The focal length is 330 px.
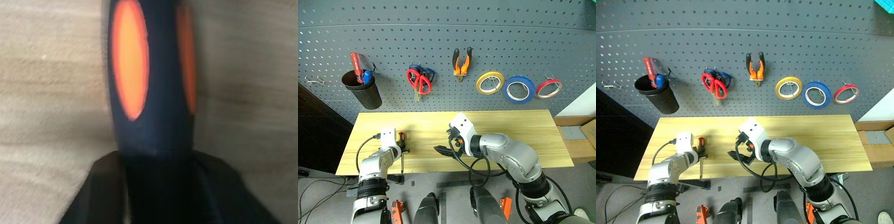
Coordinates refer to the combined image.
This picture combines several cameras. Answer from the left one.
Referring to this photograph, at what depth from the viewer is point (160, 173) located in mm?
85

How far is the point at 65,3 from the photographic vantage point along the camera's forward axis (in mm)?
117

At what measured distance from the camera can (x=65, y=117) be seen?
0.369 ft

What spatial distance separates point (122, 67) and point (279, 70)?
0.06 m

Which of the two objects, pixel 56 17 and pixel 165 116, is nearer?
pixel 165 116

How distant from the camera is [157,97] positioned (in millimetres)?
85

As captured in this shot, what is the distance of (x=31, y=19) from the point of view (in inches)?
4.54

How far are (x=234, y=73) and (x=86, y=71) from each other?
0.05 meters

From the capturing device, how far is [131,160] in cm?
8.7

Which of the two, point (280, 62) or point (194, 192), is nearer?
point (194, 192)

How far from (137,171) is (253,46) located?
65 millimetres

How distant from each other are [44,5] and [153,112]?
0.06 m

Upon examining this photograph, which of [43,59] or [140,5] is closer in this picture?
[140,5]

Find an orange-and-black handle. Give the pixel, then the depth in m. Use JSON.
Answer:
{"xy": [150, 87], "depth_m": 0.085}

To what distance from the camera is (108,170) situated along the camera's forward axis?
80mm

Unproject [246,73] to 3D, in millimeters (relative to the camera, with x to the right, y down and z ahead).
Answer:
(34, -13, 120)

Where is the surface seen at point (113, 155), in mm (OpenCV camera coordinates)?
(-10, 12, 90)

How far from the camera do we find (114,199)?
7.2 cm
